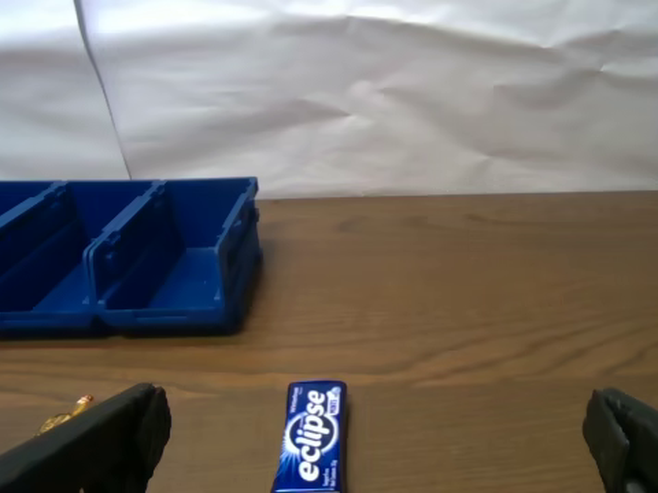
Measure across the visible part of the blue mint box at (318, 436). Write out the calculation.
Physical size ≈ 3.6 cm
Edge pixels: (282, 435), (344, 438)
Size in pixels = √((344 − 282)² + (438 − 435)²) = 62 px
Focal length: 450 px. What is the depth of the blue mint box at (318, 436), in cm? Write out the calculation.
Distance = focal length × physical size ÷ size in pixels = 450 × 3.6 ÷ 62 = 26.1 cm
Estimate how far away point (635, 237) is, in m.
0.530
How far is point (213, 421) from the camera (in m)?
0.297
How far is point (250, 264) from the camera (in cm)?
42.5
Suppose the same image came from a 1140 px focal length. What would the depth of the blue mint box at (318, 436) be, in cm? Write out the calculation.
Distance = focal length × physical size ÷ size in pixels = 1140 × 3.6 ÷ 62 = 66.2 cm
